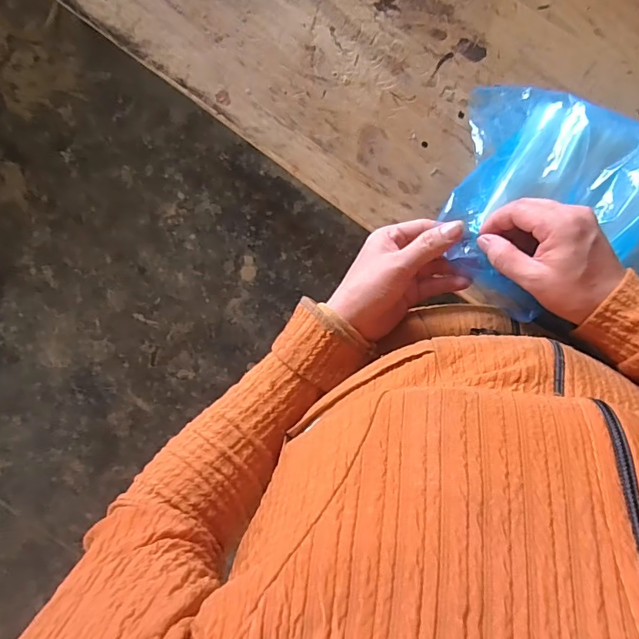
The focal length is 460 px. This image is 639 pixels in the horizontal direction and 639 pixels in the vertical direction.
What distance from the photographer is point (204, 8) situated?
0.428 meters

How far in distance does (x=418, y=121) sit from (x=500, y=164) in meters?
0.098

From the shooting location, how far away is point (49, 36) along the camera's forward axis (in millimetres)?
1265

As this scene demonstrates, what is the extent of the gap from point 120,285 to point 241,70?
3.556 feet

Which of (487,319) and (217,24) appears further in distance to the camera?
(217,24)

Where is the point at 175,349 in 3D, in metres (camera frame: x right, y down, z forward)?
(-0.409, 0.083, 1.377)

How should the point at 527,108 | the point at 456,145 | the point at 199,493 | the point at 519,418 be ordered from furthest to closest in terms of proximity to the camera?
the point at 456,145
the point at 527,108
the point at 199,493
the point at 519,418

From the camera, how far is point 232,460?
33.5 cm

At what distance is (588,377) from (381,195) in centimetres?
25.0

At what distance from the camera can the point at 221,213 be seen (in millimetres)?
1293

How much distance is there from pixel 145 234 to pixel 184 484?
1.164 m

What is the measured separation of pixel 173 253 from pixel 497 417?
1.257 metres

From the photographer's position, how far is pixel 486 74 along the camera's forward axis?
0.404m

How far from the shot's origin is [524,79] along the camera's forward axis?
400mm

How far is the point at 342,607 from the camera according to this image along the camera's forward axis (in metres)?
0.140

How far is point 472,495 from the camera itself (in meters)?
0.155

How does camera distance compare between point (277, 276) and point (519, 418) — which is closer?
point (519, 418)

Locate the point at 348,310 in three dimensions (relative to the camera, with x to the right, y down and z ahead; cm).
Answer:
(2.4, -0.8, 34.7)

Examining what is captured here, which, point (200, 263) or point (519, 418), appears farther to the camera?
point (200, 263)

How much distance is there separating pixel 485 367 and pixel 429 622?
175mm

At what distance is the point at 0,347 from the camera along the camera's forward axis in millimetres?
1427

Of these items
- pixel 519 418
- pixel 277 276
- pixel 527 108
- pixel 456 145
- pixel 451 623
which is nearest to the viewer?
pixel 451 623

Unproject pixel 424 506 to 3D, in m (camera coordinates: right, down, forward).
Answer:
(0.036, 0.062, 0.154)
